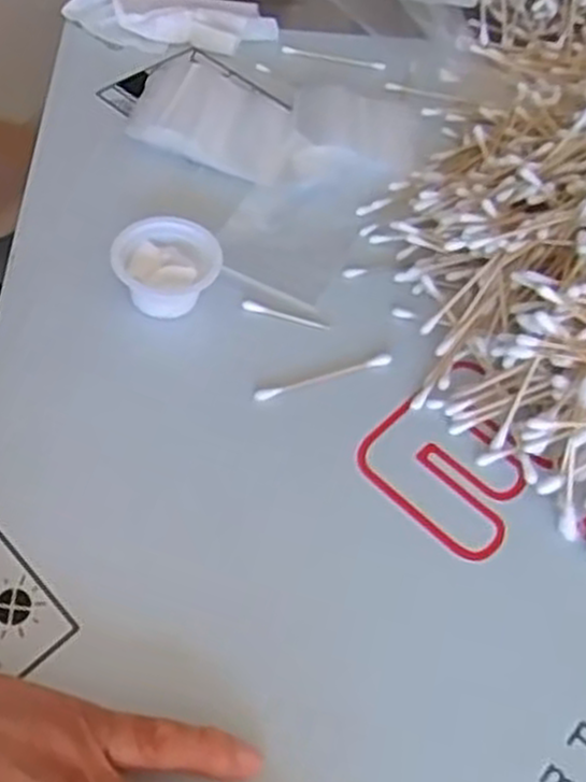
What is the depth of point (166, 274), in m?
0.423
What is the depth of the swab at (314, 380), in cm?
41.4
